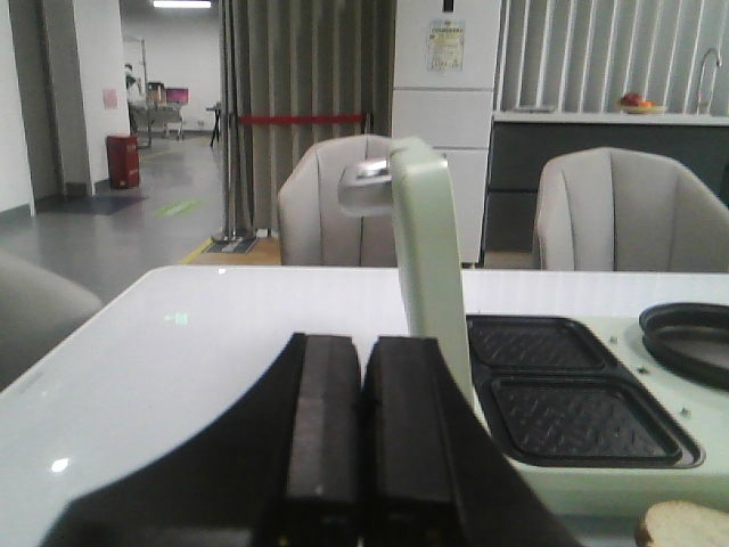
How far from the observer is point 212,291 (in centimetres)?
82.7

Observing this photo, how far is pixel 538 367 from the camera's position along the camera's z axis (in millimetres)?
489

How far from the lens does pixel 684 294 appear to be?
84.7 cm

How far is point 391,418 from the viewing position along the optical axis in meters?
0.086

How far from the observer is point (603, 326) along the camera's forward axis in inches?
22.33

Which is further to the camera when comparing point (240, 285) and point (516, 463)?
point (240, 285)

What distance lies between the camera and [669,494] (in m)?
0.355

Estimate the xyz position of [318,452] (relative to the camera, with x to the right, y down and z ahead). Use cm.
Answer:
(-0.7, 2.9, 8.0)

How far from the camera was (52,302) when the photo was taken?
29.00 inches

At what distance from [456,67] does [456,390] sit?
3163 millimetres

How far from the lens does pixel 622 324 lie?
57.3cm

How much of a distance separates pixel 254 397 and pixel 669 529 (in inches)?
12.90

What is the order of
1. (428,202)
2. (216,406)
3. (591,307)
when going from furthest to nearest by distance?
(591,307)
(216,406)
(428,202)

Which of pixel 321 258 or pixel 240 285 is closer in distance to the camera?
pixel 240 285

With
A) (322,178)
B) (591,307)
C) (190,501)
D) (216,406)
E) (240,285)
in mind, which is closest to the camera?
(190,501)

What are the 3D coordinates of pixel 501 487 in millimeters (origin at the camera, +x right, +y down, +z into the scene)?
(18, 31, 73)

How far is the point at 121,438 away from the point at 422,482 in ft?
1.553

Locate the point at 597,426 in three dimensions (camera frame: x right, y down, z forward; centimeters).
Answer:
(16.7, 12.9, 40.6)

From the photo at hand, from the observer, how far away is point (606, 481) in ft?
1.155

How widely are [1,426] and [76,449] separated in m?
0.086

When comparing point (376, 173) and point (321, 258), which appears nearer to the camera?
point (376, 173)

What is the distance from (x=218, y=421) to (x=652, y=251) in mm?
1470

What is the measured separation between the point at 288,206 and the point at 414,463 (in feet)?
4.856
